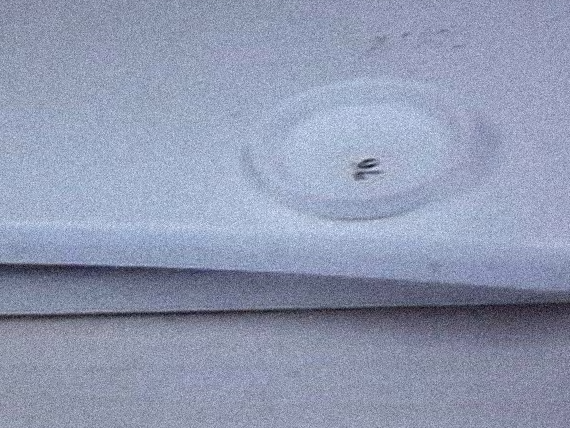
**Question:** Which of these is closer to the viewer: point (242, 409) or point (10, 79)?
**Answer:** point (242, 409)

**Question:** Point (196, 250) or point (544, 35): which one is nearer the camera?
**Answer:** point (196, 250)

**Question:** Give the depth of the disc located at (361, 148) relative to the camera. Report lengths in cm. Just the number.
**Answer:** 28.6

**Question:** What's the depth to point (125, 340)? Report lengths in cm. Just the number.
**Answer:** 29.9

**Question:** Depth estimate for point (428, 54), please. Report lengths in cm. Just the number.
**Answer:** 33.7

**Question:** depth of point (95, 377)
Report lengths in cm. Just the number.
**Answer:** 28.6

